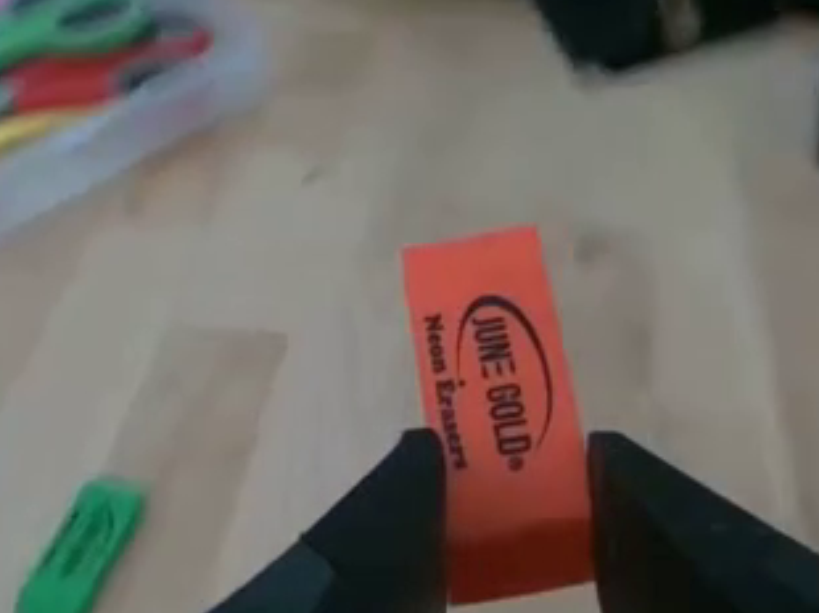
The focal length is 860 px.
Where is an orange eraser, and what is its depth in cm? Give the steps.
Location: (479, 294)
Opposite edges: (476, 236), (526, 592)
Size in the image = √((526 - 476)² + (592 - 236)²) = 359 px
Actual size ≈ 4.8 cm
Distance = focal length × actual size / size in the image = 860 × 4.8 / 359 = 11.5 cm
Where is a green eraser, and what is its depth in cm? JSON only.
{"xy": [70, 577], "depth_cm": 25.8}
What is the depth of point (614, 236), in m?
0.375
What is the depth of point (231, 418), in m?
0.305
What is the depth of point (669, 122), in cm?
43.1
